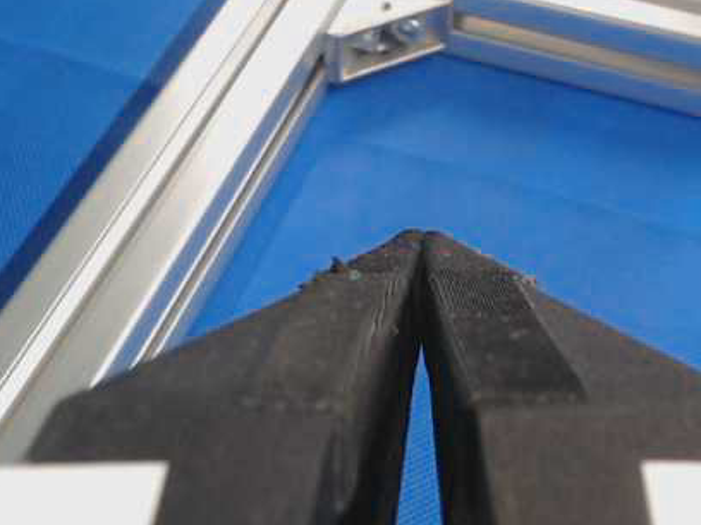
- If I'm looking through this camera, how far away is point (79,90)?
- Approximately 314 mm.
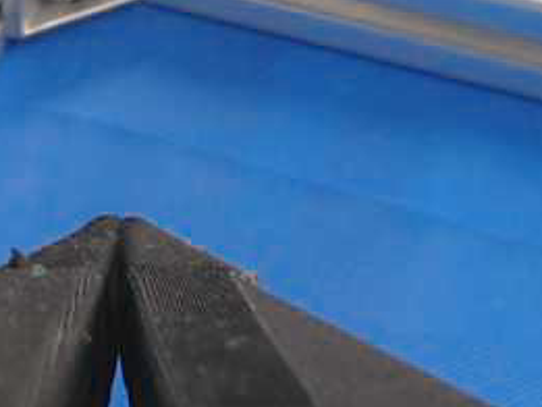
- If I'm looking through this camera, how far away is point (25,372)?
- Approximately 90 mm.
